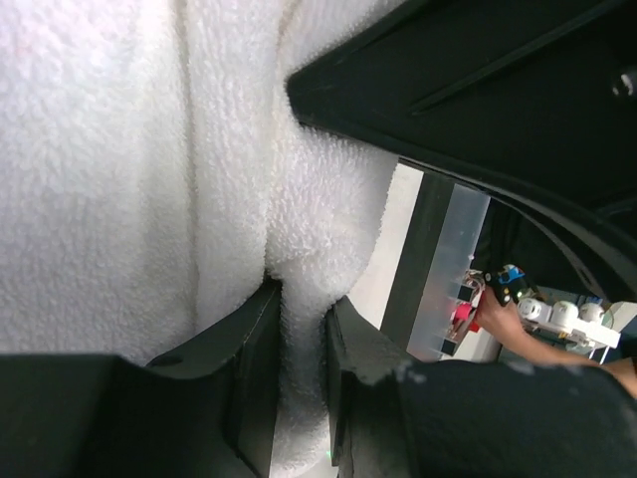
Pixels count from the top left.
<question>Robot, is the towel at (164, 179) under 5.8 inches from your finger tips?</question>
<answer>Yes.</answer>
